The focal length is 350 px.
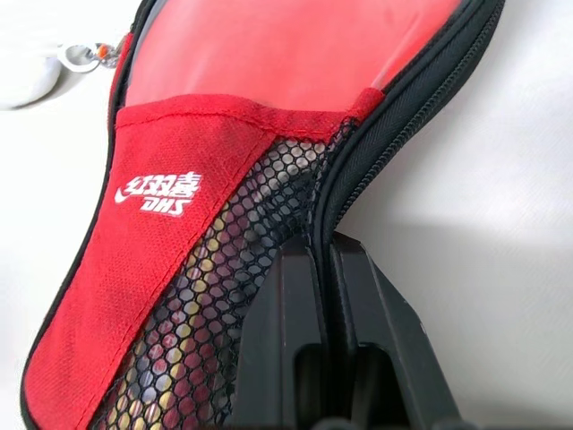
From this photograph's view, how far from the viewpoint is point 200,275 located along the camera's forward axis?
9.7 cm

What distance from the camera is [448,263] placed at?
0.103 m

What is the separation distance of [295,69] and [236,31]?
3.5cm

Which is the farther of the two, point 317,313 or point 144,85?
point 144,85

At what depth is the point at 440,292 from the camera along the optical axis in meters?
0.101

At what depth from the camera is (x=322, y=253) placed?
0.086 m

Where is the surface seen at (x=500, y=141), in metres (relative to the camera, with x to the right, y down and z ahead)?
(0.071, -0.024, 0.112)

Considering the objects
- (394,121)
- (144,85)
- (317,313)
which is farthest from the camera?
(144,85)

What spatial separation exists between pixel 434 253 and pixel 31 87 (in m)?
0.289

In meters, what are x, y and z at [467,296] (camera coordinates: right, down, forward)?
(0.053, 0.023, 0.099)

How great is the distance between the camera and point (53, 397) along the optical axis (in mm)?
108

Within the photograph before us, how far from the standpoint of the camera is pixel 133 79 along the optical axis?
159mm

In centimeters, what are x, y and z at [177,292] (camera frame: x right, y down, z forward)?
(-2.9, 2.1, 9.7)

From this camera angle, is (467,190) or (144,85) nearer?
(467,190)

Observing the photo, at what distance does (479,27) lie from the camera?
9.5cm

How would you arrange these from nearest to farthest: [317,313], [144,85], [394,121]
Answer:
[317,313] → [394,121] → [144,85]

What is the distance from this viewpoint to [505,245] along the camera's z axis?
0.101 m

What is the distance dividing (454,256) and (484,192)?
0.023 m

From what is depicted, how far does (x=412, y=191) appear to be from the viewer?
0.113 metres

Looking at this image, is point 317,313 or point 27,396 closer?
point 317,313

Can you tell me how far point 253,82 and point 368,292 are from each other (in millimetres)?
89

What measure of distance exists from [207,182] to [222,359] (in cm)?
5.1

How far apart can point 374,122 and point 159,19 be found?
0.440 ft
